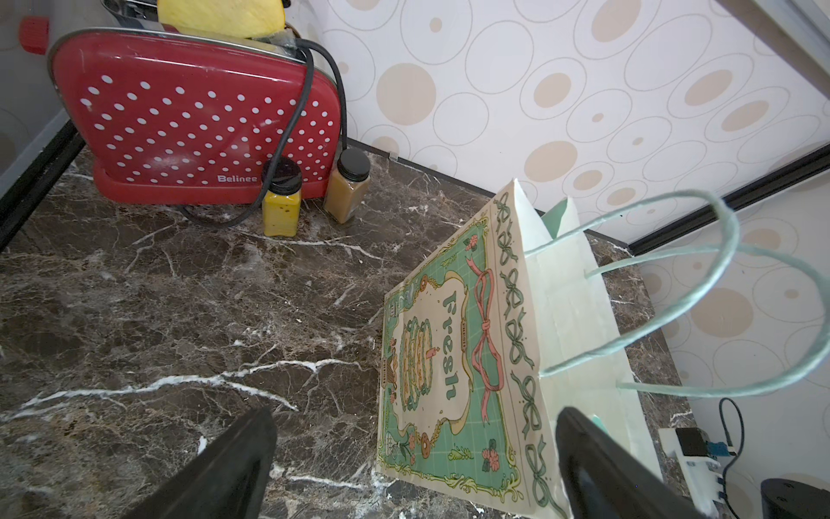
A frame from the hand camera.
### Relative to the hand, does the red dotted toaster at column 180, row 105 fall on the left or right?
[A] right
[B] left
[B]

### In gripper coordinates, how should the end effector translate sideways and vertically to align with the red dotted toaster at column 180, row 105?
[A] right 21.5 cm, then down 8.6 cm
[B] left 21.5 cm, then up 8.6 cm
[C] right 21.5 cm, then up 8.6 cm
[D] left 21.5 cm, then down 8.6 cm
[B]

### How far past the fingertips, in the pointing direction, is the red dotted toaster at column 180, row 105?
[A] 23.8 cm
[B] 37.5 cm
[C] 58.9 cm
[A]

